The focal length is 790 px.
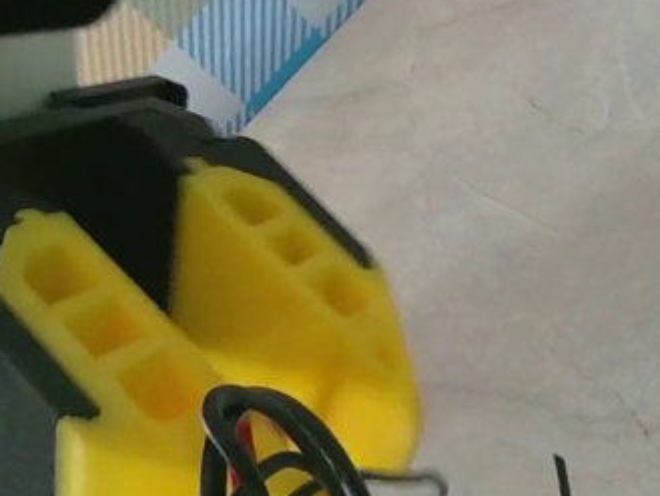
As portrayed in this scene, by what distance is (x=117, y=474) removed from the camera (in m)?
0.095

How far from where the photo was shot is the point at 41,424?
96mm

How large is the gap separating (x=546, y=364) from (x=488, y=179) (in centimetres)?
12.1

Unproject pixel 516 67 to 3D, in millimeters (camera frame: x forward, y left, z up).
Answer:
(468, -103, 100)

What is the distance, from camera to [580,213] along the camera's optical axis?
0.381 metres

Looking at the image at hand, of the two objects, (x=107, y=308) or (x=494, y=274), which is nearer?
(x=107, y=308)

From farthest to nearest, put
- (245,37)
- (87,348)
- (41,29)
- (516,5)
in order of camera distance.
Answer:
(245,37), (516,5), (41,29), (87,348)

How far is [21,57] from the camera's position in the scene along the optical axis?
14.9 cm

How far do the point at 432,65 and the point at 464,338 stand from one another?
21.1 centimetres

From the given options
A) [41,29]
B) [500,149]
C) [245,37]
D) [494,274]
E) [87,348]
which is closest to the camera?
[87,348]

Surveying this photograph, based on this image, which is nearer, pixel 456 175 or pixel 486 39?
pixel 456 175

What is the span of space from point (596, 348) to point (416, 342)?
9.4 centimetres

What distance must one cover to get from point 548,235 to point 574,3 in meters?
0.153

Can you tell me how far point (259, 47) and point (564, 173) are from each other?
1.174 feet

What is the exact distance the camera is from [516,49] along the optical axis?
477mm

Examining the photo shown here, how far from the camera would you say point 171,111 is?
169 mm

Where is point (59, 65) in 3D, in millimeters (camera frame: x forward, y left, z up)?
(158, 55, 37)

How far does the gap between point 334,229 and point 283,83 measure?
57.3 centimetres

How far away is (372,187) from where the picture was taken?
1.631 feet

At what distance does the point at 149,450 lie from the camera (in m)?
0.096

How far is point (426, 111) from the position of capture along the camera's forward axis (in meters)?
0.503

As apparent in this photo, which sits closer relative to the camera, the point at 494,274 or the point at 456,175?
the point at 494,274

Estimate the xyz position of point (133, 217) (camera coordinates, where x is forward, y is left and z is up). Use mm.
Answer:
(157, 40, 6)
